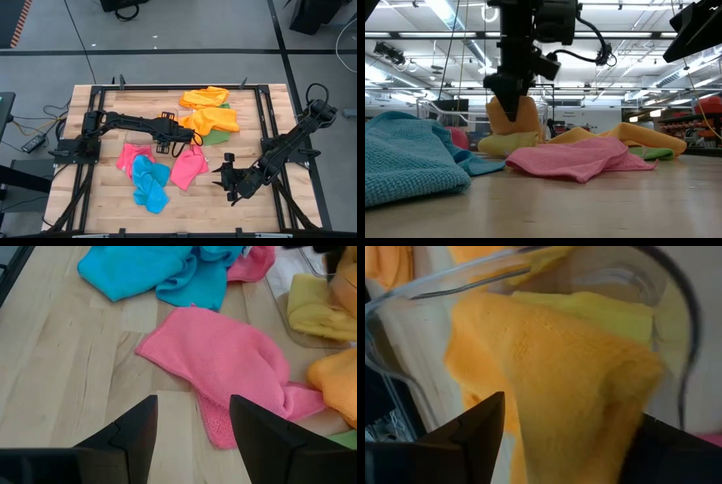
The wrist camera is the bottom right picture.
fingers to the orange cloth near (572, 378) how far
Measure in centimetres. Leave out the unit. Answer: 3.4
